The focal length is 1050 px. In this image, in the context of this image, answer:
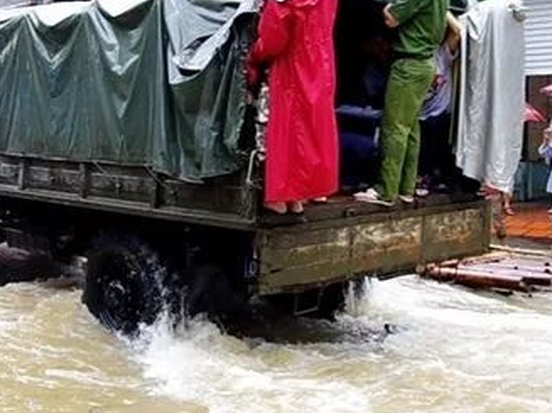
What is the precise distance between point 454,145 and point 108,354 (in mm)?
2818

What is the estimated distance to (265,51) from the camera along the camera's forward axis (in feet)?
19.8

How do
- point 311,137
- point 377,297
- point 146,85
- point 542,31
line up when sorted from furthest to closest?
point 542,31 > point 377,297 > point 146,85 > point 311,137

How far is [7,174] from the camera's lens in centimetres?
859

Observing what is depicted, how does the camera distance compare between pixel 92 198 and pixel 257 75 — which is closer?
pixel 257 75

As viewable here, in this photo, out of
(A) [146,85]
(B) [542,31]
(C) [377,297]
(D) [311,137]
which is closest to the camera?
(D) [311,137]

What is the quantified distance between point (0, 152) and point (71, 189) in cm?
112

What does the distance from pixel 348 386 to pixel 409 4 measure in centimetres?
242

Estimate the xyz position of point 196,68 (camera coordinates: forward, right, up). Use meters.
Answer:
(6.55, -0.49, 0.86)

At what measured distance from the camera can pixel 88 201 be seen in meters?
7.63

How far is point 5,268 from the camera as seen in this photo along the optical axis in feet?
35.2

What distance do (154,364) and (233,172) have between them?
59.3 inches

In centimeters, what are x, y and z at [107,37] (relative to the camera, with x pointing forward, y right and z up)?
(753, -122, 122)

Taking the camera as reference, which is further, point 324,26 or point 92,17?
point 92,17

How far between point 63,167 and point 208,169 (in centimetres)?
192

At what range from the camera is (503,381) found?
6.62m

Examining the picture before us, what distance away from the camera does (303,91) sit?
601 centimetres

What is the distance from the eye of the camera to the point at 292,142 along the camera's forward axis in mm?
6022

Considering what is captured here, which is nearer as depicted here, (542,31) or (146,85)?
(146,85)

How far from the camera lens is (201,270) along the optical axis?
23.5 feet

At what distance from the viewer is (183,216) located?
6800 millimetres

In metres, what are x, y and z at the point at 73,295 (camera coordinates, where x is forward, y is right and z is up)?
(9.16, -1.78, -0.79)

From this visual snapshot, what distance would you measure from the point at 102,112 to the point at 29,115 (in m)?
1.01
